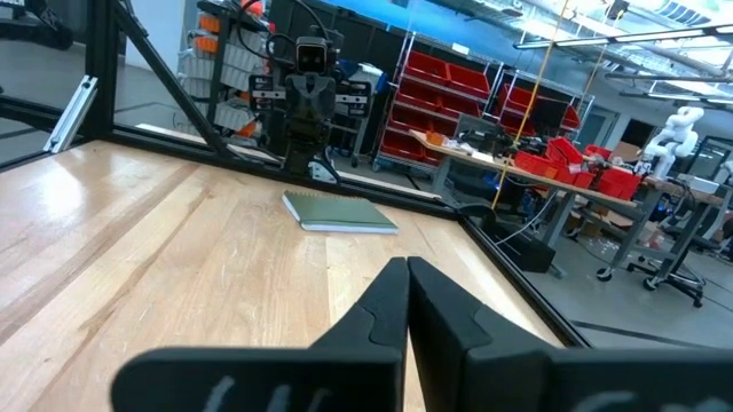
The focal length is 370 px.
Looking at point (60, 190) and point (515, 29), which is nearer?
point (60, 190)

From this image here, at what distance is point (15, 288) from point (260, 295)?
193 millimetres

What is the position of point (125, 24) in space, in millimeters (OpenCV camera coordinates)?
(-391, -298, 594)

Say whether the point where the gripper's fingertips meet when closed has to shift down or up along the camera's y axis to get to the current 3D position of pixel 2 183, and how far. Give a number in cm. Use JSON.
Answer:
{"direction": "up", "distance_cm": 4.8}

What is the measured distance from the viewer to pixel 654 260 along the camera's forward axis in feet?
12.040

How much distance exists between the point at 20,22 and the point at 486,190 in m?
3.196

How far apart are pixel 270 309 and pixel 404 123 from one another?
4204 millimetres

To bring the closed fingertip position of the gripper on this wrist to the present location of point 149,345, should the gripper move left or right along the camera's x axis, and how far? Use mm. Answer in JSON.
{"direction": "left", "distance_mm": 177}

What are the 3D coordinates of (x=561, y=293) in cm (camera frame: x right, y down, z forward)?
(142.3, 62.3, 269.5)

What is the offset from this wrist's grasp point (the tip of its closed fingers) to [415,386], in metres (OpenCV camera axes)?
(0.031, 0.136, 0.211)

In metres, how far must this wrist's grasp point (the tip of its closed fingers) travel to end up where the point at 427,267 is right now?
0.014

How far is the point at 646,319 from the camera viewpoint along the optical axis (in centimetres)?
269.9

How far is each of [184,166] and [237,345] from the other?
1.449ft

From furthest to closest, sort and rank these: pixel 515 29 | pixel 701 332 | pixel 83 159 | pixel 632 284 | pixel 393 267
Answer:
pixel 515 29
pixel 632 284
pixel 701 332
pixel 83 159
pixel 393 267

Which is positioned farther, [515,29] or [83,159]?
[515,29]

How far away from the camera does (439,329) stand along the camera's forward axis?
71mm

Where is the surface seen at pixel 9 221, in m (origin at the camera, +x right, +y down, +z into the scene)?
(-0.362, 0.013, 0.372)

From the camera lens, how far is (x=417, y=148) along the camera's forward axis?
14.715 ft

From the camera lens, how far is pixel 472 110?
442.8 cm

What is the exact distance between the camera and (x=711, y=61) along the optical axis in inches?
179.53

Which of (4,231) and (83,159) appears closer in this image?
(4,231)

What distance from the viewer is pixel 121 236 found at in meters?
0.402

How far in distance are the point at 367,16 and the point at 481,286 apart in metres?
4.661

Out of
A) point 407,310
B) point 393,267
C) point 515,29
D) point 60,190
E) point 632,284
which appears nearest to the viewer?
point 407,310

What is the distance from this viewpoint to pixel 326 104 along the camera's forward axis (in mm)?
542

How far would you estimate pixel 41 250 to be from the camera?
0.346 m

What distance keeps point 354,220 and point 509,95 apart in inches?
180.39
